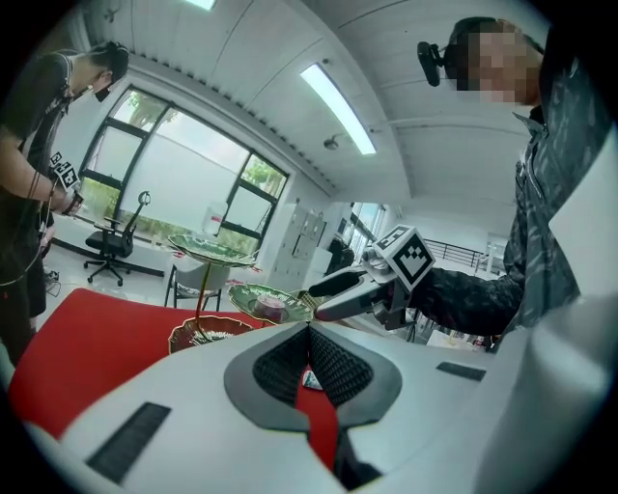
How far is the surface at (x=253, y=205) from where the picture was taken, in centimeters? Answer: approx. 276.9 cm
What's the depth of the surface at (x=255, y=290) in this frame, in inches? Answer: approx. 14.8 in
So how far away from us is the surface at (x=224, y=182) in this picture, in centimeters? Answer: approx. 230.4 cm
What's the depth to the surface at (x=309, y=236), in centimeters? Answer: approx. 296.2 cm
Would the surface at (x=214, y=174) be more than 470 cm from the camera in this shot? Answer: no
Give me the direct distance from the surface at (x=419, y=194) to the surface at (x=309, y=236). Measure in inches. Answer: approx. 91.1 in
